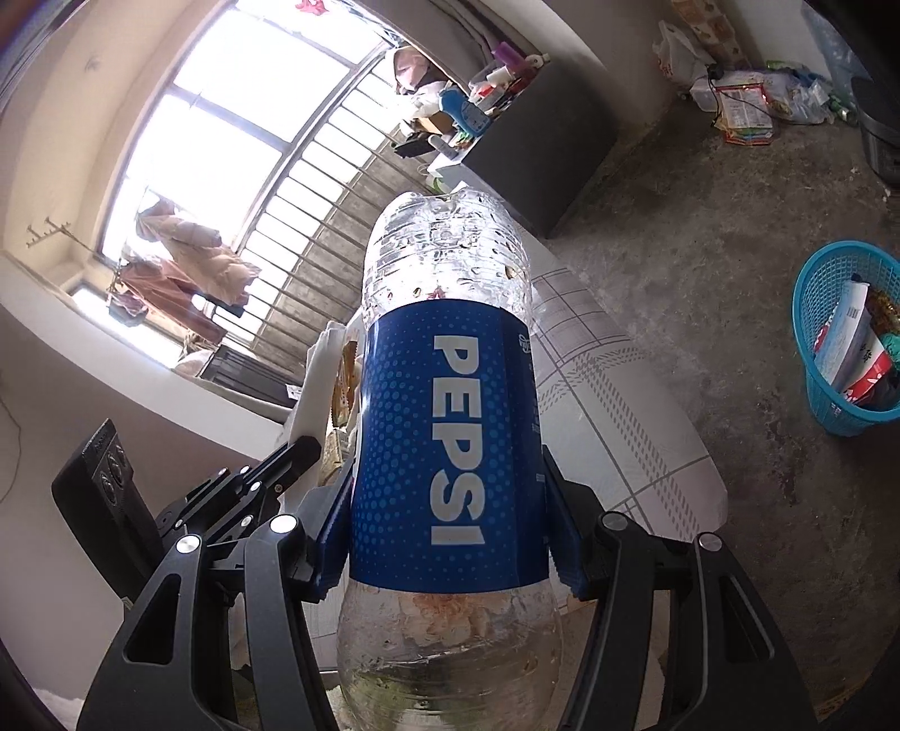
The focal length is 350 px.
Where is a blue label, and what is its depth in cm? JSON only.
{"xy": [448, 496], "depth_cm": 7.9}
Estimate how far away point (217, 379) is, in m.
1.625
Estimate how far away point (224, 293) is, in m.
1.654
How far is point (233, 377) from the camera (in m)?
1.723
